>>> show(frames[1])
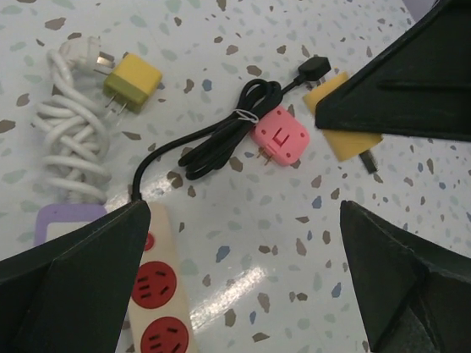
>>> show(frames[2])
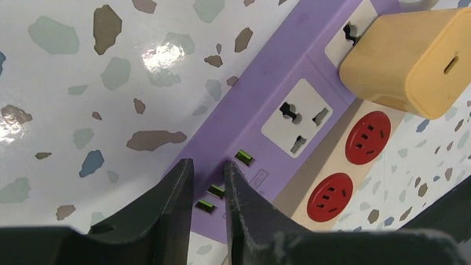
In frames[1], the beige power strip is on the left.
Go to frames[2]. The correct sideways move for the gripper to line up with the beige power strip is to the right.
